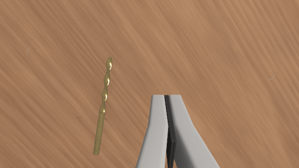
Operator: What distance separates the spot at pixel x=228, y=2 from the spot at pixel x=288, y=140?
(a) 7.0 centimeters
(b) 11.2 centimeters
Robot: (b) 11.2 centimeters
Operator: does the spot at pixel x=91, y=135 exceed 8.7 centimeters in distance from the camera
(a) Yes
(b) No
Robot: (a) Yes
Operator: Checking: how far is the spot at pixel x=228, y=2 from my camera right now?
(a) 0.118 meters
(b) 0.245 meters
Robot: (a) 0.118 meters
